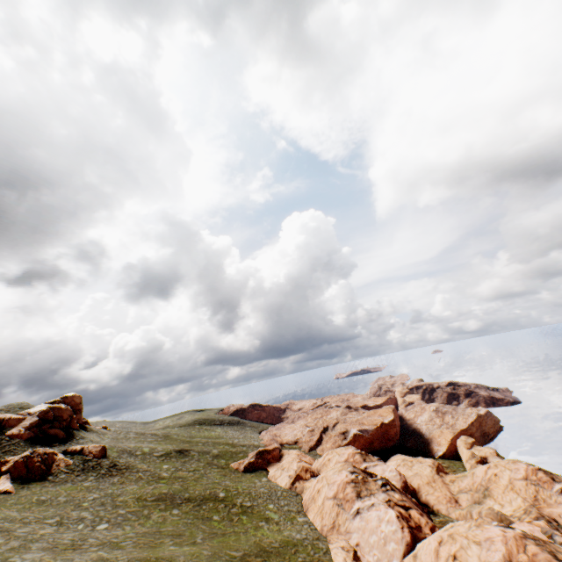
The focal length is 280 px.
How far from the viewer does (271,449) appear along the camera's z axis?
59.9 meters

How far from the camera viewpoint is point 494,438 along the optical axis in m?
75.1

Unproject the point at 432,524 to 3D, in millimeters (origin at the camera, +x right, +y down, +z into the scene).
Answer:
(16147, 25975, 29953)

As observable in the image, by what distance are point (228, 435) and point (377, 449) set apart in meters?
38.9

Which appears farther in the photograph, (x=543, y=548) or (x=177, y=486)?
(x=177, y=486)

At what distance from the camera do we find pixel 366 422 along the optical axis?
76125 mm

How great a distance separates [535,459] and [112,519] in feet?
265

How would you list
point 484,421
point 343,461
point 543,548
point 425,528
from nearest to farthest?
point 543,548, point 425,528, point 343,461, point 484,421

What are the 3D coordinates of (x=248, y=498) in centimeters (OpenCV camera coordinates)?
(-444, 3014, 3897)

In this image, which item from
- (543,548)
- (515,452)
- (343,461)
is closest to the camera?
(543,548)

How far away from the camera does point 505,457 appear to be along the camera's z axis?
64875 millimetres

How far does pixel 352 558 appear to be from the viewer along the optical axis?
88.7 ft

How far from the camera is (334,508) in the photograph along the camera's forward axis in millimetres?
33438

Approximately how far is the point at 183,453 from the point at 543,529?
179 feet

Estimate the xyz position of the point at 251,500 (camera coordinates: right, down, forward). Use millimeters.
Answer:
(-4034, 30042, 38531)

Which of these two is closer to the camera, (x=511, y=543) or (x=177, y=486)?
(x=511, y=543)

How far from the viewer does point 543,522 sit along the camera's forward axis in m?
32.4

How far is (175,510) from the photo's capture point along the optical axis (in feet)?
112

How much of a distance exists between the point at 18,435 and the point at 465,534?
5974cm

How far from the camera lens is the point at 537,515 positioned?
34.1 metres

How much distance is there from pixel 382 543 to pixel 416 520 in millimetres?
5301

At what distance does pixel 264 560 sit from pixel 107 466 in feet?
102

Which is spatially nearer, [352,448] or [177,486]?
[177,486]
